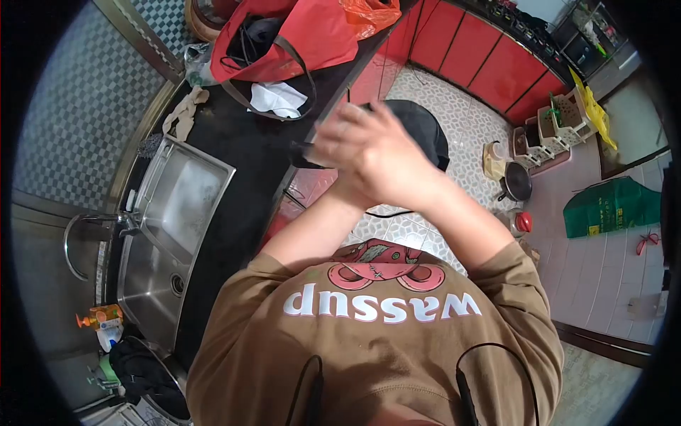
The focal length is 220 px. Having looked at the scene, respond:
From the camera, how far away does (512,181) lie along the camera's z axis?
1.264 meters

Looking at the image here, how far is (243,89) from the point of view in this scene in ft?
1.709

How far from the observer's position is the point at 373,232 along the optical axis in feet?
4.423

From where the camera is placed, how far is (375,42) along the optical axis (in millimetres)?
585

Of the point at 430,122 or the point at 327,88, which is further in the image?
the point at 327,88

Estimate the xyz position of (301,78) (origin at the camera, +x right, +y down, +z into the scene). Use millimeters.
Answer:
(-130, -417, 554)

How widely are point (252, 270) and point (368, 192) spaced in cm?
19.6

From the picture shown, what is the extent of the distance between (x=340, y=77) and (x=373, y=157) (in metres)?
0.495

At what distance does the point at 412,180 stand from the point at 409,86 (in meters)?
1.592

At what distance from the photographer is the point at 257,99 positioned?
538 millimetres

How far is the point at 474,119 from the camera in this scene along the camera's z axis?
1355 millimetres

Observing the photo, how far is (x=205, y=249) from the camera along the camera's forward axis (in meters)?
0.493

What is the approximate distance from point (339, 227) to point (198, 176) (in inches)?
25.27

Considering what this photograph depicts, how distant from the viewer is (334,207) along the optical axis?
298 mm

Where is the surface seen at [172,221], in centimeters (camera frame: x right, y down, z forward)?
(-62.0, 1.7, 60.7)

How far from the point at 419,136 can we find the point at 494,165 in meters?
1.455

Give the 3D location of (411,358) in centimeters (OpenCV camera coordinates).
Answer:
(5.9, 12.5, 15.6)

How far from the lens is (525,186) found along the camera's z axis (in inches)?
48.19

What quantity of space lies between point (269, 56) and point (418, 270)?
0.484 metres
